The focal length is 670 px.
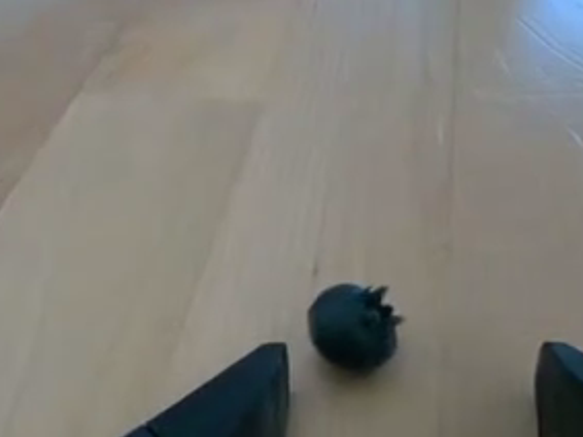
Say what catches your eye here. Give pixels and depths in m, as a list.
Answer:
- tiny dark berry [355, 326]: 0.106 m

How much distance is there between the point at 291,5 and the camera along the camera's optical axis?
0.193 m

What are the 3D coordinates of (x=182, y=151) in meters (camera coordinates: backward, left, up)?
(-0.149, 0.023, 0.014)

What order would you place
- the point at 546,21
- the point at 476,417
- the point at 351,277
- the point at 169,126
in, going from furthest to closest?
1. the point at 546,21
2. the point at 169,126
3. the point at 351,277
4. the point at 476,417

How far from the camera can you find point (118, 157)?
149 millimetres

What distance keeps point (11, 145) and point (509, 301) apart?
0.364 ft

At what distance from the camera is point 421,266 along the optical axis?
0.124 metres

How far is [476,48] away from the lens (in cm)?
17.5

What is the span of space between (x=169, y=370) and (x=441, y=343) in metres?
0.046

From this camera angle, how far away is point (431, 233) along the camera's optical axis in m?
0.130

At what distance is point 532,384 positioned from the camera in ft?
0.346

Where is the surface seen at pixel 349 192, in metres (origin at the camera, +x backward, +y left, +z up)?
(-0.139, -0.012, 0.005)

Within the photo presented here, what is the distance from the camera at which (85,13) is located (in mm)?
193

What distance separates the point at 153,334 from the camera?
116 mm

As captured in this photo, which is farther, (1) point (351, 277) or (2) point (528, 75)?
(2) point (528, 75)

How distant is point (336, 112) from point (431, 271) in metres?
0.051

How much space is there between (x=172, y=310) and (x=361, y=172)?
5.0 centimetres

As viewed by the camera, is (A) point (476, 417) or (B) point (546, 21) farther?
(B) point (546, 21)
